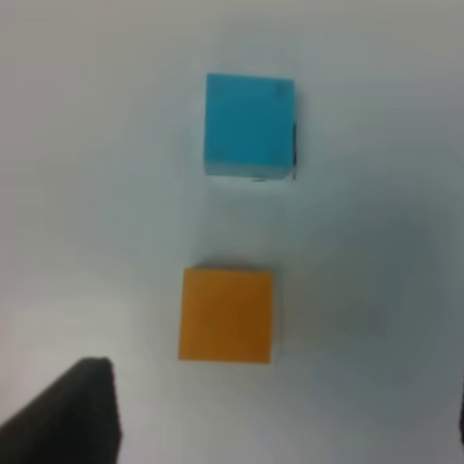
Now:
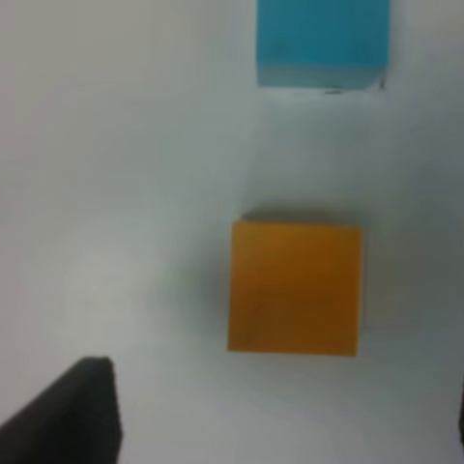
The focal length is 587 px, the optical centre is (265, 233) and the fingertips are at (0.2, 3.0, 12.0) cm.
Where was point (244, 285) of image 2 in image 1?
[191, 313]
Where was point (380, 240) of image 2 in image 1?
[291, 285]
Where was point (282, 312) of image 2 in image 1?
[218, 331]
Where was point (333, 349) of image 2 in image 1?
[253, 358]
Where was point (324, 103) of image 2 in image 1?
[252, 188]
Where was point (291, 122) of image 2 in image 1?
[228, 200]
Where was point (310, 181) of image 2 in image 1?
[241, 242]
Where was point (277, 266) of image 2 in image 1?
[215, 298]
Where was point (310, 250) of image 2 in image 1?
[238, 288]
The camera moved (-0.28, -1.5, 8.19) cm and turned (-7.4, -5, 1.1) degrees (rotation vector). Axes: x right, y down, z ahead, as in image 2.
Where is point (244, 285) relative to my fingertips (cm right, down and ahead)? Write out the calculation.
In image 1: (191, 313)
Lens distortion: small
Without the rotation = (191, 313) rotated by (7.4, 5, -1.1) degrees = (244, 237)
Parallax in y = 237 - 285 = -48 px
Pixels from centre = 237 - 233 = 4 px
Depth = (focal length * move down - pixels from centre * move ahead) / parallax = (587 * (-1.5) - 4 * 8.19) / (-48) = (-880.5 - 32.76) / (-48) = -913.26 / (-48) = 19.0 cm
Right of the camera = (x - centre x) * depth / focal length = (244 - 265) * 19.0 / 587 = -0.7 cm
Down from the camera = (y - centre y) * depth / focal length = (285 - 233) * 19.0 / 587 = 1.7 cm
From the fingertips = (right, down, depth) - fingertips = (-0.7, 1.7, 19.0) - (0.2, 3.0, 12.0) = (-0.9, -1.3, 7.0) cm
Between the fingers? no
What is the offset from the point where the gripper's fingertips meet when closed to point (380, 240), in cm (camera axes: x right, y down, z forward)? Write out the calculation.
In image 1: (291, 285)
Lens distortion: small
Without the rotation = (291, 285) rotated by (7.4, 5, -1.1) degrees = (343, 208)
Parallax in x = 343 - 380 = -37 px
Pixels from centre = 343 - 265 = 78 px
Depth = (focal length * move right - pixels from centre * move ahead) / parallax = (587 * (-0.28) - 78 * 8.19) / (-37) = (-164.36 - 638.82) / (-37) = -803.18 / (-37) = 21.7 cm
Right of the camera = (x - centre x) * depth / focal length = (380 - 265) * 21.7 / 587 = 4.3 cm
Down from the camera = (y - centre y) * depth / focal length = (240 - 233) * 21.7 / 587 = 0.3 cm
From the fingertips = (right, down, depth) - fingertips = (4.3, 0.3, 21.7) - (0.2, 3.0, 12.0) = (4.1, -2.7, 9.7) cm
Between the fingers? no
